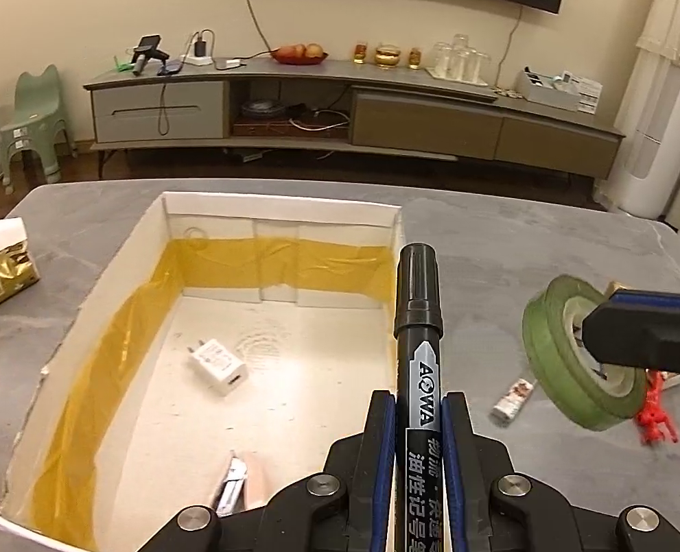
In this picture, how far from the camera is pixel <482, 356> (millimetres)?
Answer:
391
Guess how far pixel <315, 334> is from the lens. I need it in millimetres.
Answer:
402
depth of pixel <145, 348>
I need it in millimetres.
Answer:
340
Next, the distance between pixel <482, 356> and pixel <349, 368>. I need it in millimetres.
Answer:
132
